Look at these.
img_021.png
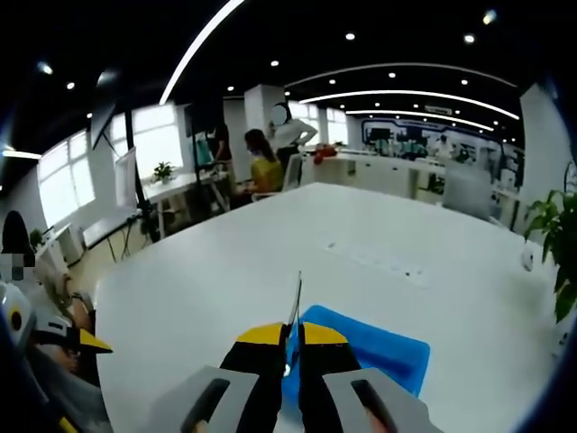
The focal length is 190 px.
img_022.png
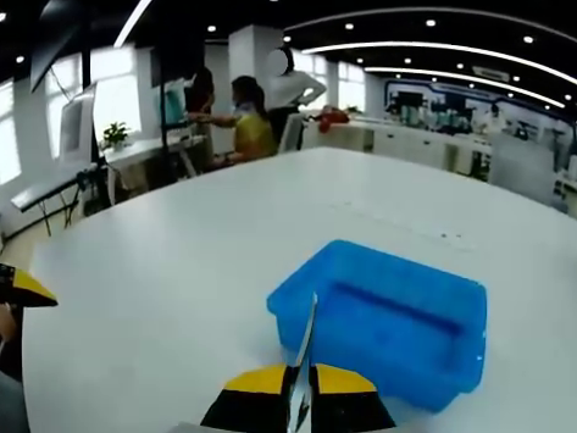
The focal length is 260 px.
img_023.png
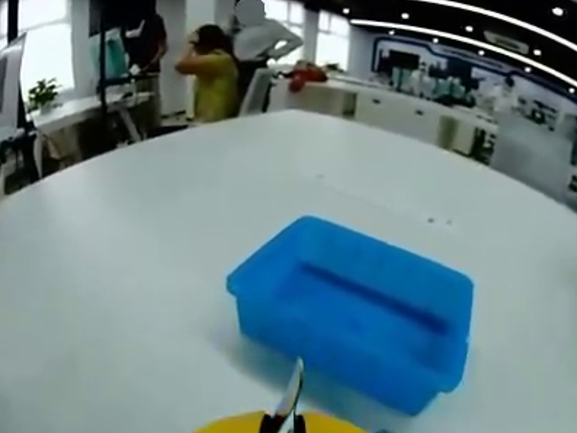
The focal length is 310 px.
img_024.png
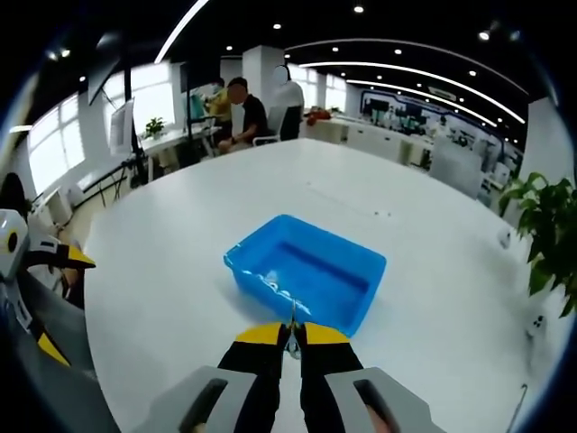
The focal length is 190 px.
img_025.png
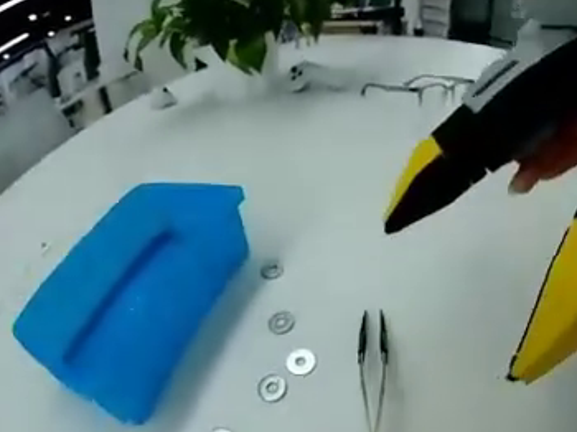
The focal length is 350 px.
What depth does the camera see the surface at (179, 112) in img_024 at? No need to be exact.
10 ft.
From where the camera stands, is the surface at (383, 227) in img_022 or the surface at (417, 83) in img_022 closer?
The surface at (383, 227) in img_022.
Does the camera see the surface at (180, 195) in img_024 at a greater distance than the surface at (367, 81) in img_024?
Nope.
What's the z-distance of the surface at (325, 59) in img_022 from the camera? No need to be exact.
17 ft.
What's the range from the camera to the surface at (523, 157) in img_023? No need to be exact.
4 ft.
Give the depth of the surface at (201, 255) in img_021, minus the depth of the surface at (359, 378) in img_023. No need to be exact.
1 ft.
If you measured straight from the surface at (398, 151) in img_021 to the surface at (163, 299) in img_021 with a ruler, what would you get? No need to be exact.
18 ft.
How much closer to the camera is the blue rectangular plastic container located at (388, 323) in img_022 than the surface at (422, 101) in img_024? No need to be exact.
10 ft.
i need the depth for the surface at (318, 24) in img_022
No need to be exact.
12 ft.
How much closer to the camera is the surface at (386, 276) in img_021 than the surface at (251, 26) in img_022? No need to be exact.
9 ft.
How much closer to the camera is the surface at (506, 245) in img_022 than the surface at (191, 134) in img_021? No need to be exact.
4 ft.
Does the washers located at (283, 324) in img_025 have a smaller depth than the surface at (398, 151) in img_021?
Yep.
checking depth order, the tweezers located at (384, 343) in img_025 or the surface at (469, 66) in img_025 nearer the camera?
The tweezers located at (384, 343) in img_025.
